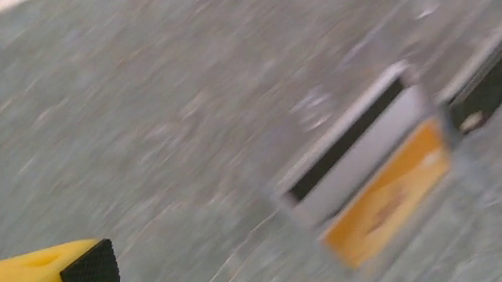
* **lens-to-orange-yellow card located at (397, 198) distance (millimetres):** 223
* **forward reach from the fingertips to the dark card located at (495, 74) (millimetres):** 152
* **L/R of the dark card located at (495, 74) w.r.t. gripper:** right
* **L/R of the orange-yellow card located at (397, 198) w.r.t. gripper:** right
